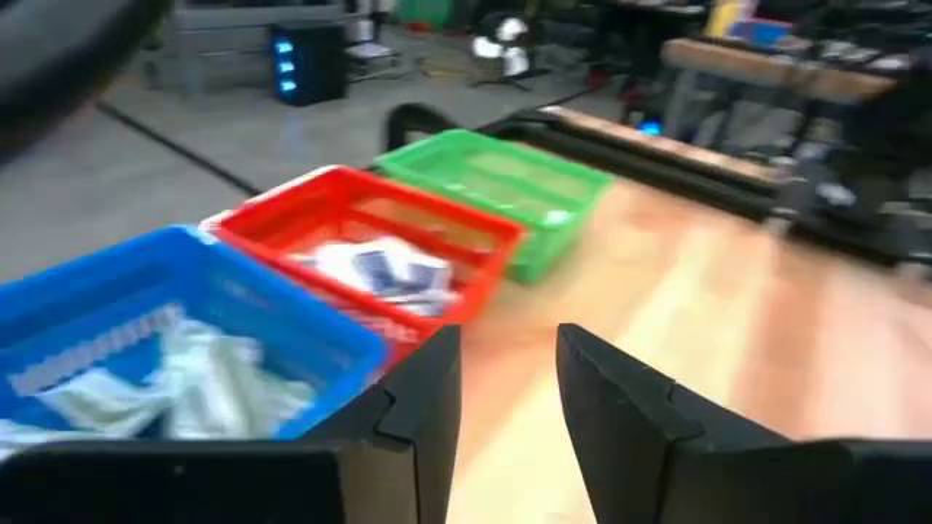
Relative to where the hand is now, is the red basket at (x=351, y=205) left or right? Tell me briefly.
The red basket at (x=351, y=205) lies to the gripper's left.
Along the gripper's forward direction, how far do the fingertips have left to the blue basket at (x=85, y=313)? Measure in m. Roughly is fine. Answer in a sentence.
Along where the gripper points, the separation between its tips and the blue basket at (x=85, y=313) is 0.11 m.
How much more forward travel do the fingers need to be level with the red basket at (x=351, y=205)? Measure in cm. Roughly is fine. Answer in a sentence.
The fingertips would draw level with the red basket at (x=351, y=205) after a forward move of 25 cm.
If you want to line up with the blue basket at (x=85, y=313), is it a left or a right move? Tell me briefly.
The blue basket at (x=85, y=313) lies to the gripper's left.
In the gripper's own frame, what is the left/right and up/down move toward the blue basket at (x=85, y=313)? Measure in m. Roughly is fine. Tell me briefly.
Move 0.20 m to the left and 0.04 m down.
